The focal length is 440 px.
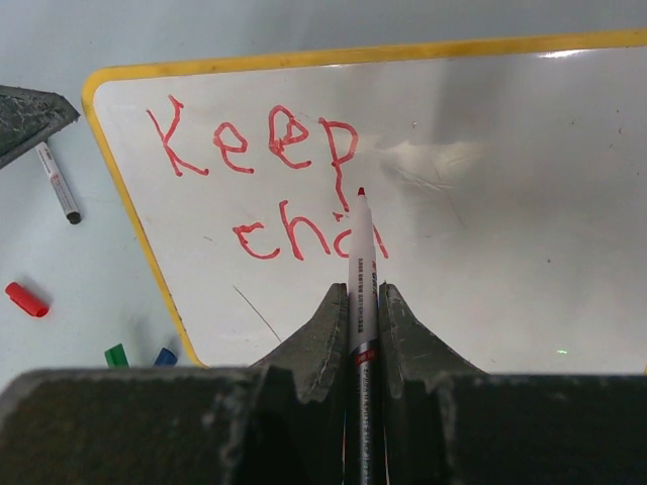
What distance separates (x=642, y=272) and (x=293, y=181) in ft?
0.595

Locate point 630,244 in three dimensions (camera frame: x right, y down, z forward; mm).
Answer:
(148, 1, 195)

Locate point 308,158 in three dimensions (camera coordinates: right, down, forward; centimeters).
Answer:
(-0.7, -4.1, 21.5)

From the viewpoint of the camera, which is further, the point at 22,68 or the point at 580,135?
the point at 22,68

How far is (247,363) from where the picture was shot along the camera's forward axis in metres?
0.305

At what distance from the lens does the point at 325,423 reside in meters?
0.064

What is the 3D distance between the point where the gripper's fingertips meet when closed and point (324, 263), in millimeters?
98

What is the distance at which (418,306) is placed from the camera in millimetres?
244

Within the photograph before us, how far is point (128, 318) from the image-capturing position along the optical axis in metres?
0.376

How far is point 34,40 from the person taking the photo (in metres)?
0.507

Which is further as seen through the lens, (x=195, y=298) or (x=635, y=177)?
(x=195, y=298)

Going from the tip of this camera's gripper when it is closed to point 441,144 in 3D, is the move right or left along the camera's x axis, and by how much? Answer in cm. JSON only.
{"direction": "right", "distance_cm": 3.9}

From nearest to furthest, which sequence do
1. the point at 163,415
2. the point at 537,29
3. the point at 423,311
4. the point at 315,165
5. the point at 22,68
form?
the point at 163,415 < the point at 315,165 < the point at 423,311 < the point at 537,29 < the point at 22,68

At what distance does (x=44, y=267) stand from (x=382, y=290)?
388 millimetres

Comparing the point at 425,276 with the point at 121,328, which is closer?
the point at 425,276

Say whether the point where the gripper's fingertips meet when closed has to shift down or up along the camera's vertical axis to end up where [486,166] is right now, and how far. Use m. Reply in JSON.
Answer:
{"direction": "up", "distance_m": 0.053}

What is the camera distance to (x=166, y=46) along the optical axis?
0.456 m

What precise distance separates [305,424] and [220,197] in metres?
0.202

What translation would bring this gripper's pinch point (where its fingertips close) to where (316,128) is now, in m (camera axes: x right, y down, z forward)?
(-0.017, -0.071, 0.058)

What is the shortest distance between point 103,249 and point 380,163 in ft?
0.980

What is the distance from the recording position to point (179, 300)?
0.289 m

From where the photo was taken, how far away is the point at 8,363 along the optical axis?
0.394 meters

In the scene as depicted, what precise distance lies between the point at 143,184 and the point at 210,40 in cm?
25.9

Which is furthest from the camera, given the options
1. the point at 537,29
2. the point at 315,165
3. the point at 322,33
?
the point at 322,33

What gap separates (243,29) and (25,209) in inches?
10.63

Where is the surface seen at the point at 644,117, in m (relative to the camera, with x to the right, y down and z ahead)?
(0.134, -0.052, 0.167)

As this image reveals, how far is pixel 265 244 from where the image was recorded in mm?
248
